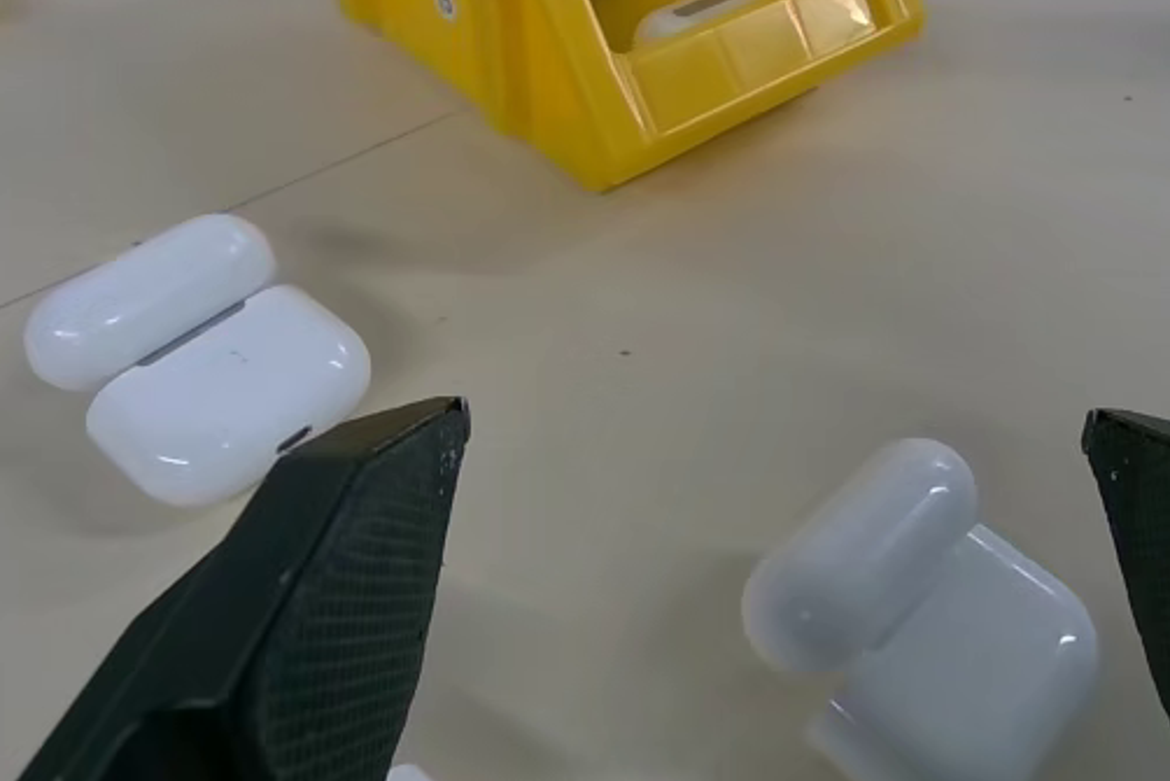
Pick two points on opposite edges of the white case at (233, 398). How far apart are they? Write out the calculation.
Physical span ≈ 5.0 cm
Edges: (125, 471), (344, 324)
Apparent span = √((344 − 125)² + (471 − 324)²) = 264 px
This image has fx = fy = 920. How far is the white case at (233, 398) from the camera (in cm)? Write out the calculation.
Distance = focal length × physical span ÷ apparent span = 920 × 5.0 ÷ 264 = 17.4 cm
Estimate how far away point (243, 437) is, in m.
0.177
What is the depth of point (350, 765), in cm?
6.9
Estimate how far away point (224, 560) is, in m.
0.065
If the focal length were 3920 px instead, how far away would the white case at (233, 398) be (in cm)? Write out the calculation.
Distance = focal length × physical span ÷ apparent span = 3920 × 5.0 ÷ 264 = 74.2 cm
